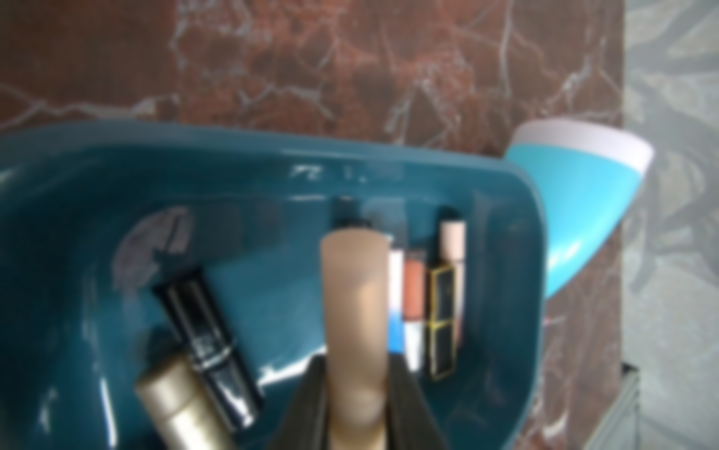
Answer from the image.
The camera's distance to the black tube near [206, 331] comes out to 112 millimeters.
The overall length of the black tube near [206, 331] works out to 78 millimeters.
